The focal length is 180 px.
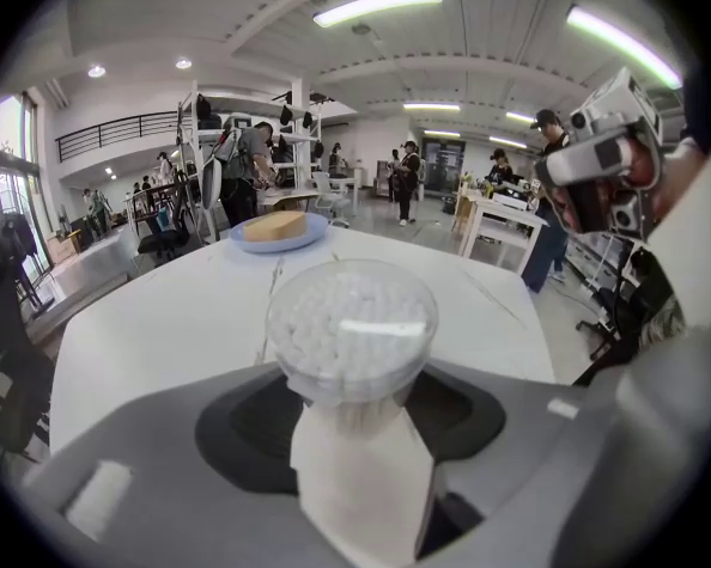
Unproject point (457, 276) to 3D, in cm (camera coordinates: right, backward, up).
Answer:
(18.9, -30.8, 1.2)

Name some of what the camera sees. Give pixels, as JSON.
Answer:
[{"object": "clear lid", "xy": [352, 316]}]

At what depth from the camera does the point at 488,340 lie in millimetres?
194

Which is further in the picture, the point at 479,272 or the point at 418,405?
the point at 479,272

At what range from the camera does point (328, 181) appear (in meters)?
2.805

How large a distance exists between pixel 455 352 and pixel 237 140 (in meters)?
1.941

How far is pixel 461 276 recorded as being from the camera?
0.309 m

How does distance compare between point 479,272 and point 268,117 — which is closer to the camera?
point 479,272

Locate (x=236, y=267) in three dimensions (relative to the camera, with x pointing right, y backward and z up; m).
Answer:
(-0.228, -0.305, 0.030)

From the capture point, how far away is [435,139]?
198.88 inches

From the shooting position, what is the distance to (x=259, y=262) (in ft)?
1.061

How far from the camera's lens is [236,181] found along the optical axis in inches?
48.51

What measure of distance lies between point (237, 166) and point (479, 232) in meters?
2.134

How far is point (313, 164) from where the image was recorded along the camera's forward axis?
2662mm

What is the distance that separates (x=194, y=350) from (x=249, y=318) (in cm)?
7.7

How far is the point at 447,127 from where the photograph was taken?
4415mm

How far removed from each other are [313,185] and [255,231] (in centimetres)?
339.8

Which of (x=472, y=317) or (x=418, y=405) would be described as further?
(x=472, y=317)
